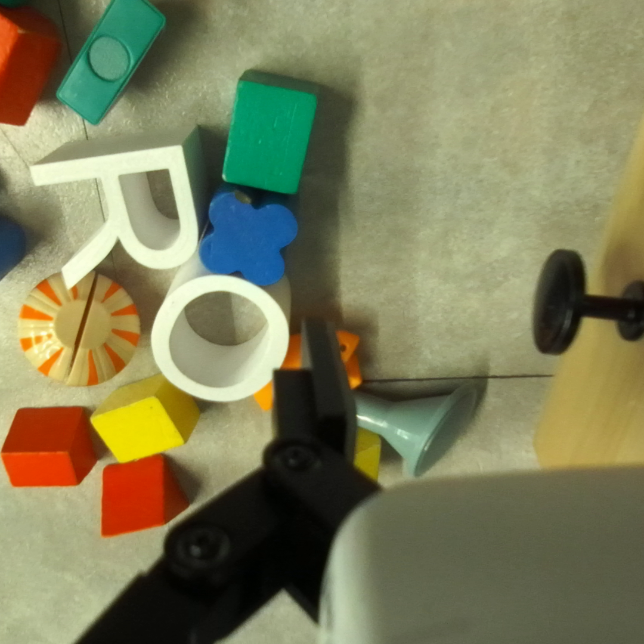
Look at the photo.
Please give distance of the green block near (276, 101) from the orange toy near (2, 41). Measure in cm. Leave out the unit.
10.5
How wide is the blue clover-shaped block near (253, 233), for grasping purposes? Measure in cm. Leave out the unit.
3.3
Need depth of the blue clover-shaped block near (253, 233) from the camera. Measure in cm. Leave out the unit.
26.2
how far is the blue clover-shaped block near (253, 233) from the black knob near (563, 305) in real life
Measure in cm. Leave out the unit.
12.4
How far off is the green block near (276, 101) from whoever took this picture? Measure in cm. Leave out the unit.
24.3
